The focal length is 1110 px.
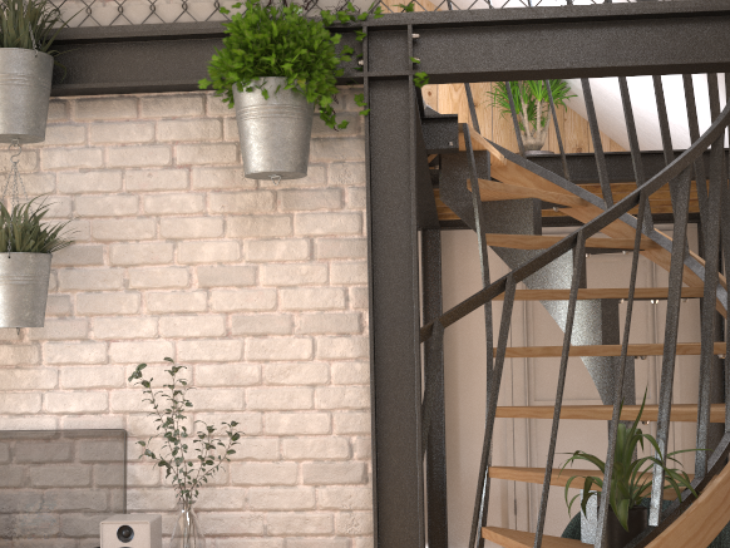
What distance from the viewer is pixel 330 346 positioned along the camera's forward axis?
3174 millimetres

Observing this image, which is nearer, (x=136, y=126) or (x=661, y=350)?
(x=136, y=126)

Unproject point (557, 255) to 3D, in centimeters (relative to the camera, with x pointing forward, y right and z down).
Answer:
(335, 58, -6)

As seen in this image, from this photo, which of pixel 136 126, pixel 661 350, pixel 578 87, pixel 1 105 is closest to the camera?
pixel 1 105

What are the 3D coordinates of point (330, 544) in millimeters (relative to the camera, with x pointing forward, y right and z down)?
(3145, -98, 771)

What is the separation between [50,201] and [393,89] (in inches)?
41.5

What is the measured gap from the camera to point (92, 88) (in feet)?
10.4

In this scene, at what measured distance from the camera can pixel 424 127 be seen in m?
4.50

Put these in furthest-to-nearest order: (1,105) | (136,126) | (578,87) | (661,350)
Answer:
(578,87), (661,350), (136,126), (1,105)

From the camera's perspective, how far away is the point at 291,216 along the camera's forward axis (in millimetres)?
3204

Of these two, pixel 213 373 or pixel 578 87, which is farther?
pixel 578 87

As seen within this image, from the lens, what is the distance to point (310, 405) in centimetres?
317

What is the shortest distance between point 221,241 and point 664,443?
149cm

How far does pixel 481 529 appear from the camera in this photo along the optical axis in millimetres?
4236

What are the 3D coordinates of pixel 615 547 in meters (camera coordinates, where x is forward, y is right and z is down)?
(3.50, 0.79, 0.87)

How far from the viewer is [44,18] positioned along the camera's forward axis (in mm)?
3149

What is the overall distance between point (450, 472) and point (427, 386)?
4.64 meters

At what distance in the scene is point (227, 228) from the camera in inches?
127

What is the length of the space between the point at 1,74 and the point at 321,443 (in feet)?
4.40

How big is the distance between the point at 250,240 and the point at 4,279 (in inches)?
26.9

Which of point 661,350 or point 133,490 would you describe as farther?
point 661,350

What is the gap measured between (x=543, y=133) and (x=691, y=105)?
2619 millimetres

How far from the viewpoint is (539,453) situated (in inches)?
305
